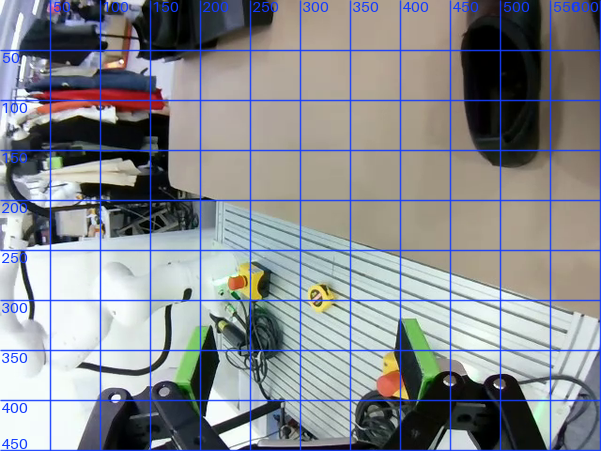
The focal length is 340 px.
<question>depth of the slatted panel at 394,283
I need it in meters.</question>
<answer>0.61 m, roughly.</answer>
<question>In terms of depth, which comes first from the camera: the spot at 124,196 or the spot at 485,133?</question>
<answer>That would be the spot at 485,133.</answer>
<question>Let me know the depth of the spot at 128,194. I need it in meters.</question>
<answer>It's roughly 2.53 m from the lens.</answer>
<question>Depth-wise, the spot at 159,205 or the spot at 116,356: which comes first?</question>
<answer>The spot at 116,356 is in front.</answer>
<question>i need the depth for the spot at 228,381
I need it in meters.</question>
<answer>The spot at 228,381 sits about 1.22 m away.</answer>
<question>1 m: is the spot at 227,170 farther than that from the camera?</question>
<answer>no</answer>
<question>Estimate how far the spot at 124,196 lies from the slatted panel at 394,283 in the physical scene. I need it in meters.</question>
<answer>I get 2.49 m.</answer>
